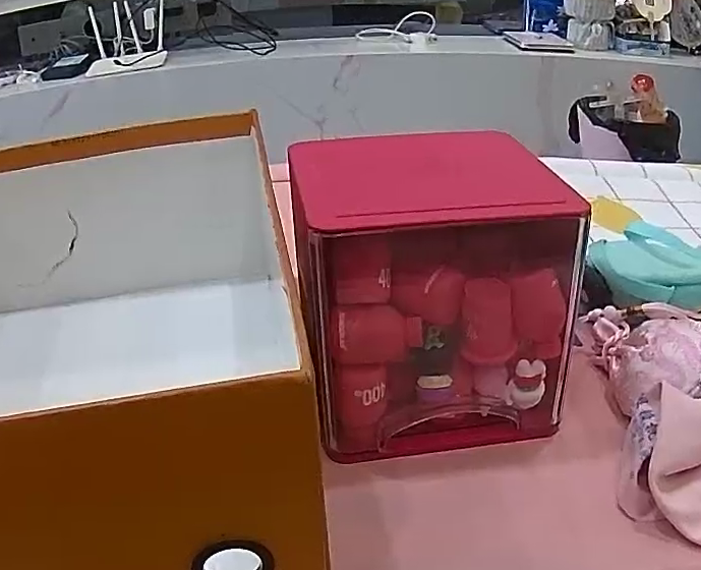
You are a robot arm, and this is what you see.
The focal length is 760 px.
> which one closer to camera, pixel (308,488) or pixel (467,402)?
It looks like pixel (308,488) is nearer.
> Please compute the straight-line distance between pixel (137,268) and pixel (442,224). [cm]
roughly 25.2 centimetres
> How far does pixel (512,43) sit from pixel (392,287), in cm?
My estimate is 169.5 centimetres.
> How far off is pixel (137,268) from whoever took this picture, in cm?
It's about 47.8 centimetres away.
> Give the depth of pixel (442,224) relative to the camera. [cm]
29.3 centimetres, roughly.
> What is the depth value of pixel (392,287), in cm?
Close to 31.5 centimetres.
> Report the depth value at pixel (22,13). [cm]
That's 184.5 centimetres.
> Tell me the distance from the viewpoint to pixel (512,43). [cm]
Approximately 184.3 centimetres.
